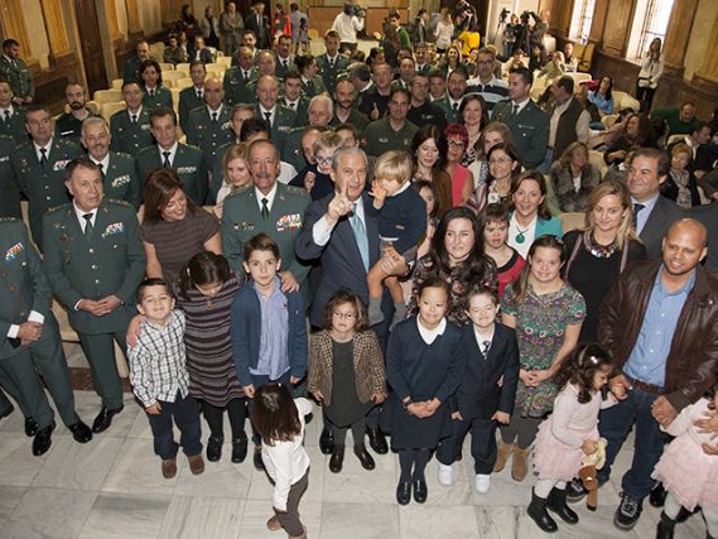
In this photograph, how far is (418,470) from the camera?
321cm

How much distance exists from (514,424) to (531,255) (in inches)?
43.7

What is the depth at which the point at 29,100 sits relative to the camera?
762 centimetres

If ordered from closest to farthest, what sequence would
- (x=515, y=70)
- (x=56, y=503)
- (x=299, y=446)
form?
1. (x=299, y=446)
2. (x=56, y=503)
3. (x=515, y=70)

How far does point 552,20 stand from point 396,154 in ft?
54.8

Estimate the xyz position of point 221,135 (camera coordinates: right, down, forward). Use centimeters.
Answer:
(-144, -140, 580)

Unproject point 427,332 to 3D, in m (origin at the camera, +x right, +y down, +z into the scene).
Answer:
(0.35, 0.32, 2.84)

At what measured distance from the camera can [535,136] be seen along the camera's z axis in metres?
5.33

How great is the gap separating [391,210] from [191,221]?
1215 millimetres

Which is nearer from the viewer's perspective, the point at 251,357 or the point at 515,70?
the point at 251,357

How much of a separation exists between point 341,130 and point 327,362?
6.21ft

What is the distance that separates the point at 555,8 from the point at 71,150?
53.2 feet

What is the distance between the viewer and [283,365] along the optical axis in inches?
124

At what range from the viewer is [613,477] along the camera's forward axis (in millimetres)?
3447

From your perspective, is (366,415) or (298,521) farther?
(366,415)

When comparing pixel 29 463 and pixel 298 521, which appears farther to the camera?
pixel 29 463

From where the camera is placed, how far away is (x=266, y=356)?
3.09 metres

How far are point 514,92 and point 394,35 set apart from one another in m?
6.55

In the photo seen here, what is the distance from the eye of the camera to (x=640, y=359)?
294 centimetres

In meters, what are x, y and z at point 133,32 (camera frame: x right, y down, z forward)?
(-5.88, -6.18, 14.36)

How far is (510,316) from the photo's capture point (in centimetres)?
301

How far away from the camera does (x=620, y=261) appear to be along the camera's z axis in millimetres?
3052

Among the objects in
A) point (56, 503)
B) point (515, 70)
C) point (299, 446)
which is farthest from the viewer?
point (515, 70)
